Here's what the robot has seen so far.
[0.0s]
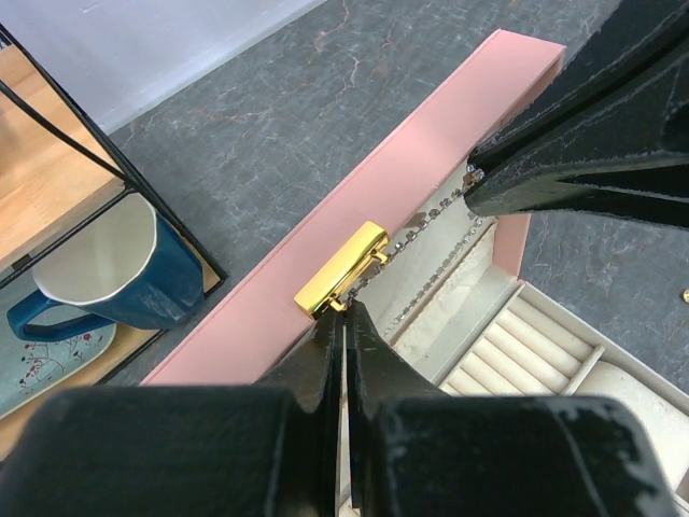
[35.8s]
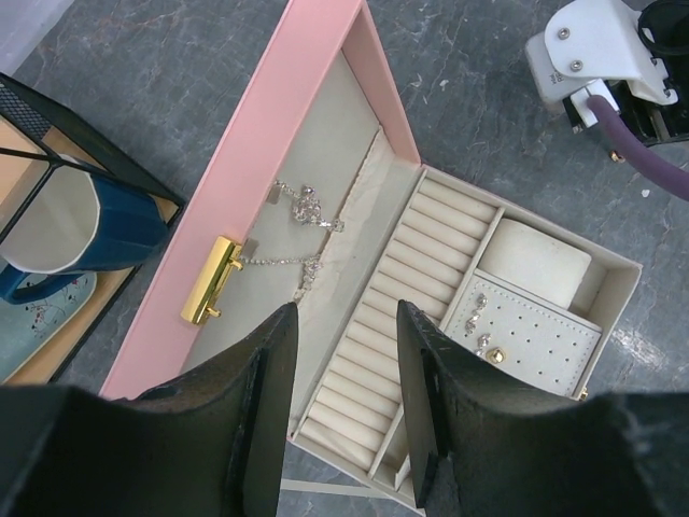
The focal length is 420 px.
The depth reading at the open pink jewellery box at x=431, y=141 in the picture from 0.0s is 13 cm.
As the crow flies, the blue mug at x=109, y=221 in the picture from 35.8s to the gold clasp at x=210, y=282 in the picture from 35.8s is 19 cm.
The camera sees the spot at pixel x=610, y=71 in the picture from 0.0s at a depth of 8 cm.
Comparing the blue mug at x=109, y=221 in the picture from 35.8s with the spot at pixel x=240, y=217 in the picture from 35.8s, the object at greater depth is the blue mug at x=109, y=221 in the picture from 35.8s.
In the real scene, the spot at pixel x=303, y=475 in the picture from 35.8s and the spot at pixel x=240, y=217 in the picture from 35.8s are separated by 32 cm, point to point.
